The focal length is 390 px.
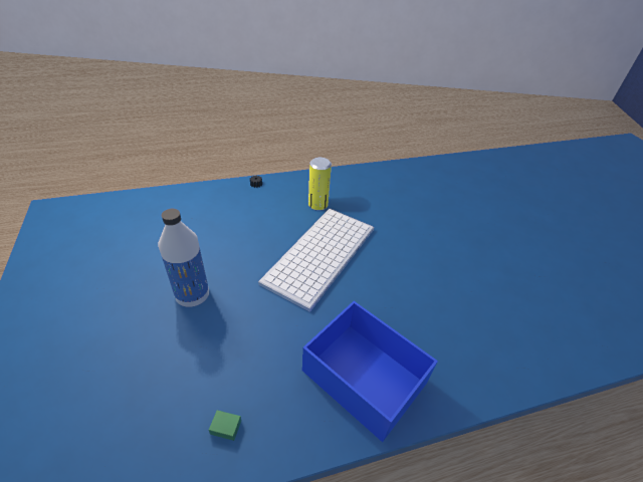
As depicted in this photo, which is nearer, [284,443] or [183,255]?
[284,443]

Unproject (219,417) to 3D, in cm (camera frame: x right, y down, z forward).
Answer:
(-16.0, 27.7, 61.5)

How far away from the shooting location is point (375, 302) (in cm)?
82.1

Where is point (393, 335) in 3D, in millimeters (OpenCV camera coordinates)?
(126, 167, 686)

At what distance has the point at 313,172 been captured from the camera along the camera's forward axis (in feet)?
3.129

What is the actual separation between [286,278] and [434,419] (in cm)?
38.6

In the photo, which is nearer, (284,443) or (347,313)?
(284,443)

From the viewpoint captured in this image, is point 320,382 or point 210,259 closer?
point 320,382

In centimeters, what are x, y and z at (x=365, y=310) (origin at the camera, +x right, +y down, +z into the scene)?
(7.9, 12.6, 70.9)

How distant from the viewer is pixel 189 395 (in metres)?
0.657

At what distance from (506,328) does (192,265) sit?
2.067 ft

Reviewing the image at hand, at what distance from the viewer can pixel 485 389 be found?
0.693 m

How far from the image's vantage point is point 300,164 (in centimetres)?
235.0

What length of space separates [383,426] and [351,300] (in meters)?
0.280

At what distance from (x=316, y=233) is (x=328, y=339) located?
1.014 ft

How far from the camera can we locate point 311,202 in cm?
101.9

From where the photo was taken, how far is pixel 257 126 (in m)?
2.668

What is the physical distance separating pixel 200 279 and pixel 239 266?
128 millimetres

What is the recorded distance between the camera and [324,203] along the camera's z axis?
1018 millimetres

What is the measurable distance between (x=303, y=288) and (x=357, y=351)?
0.172 meters

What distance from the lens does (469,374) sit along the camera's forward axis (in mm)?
713
